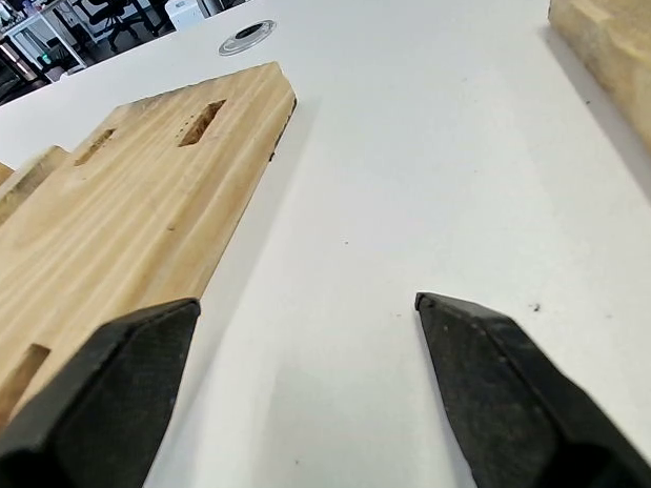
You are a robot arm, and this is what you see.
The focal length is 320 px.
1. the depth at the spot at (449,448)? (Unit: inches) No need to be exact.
3 inches
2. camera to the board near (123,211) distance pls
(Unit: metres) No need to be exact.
0.16 metres
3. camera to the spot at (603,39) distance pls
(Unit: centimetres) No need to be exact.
14 centimetres
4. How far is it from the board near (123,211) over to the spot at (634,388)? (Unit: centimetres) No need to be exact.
20 centimetres
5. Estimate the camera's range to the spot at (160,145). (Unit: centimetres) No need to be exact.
19 centimetres
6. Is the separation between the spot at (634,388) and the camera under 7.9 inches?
yes
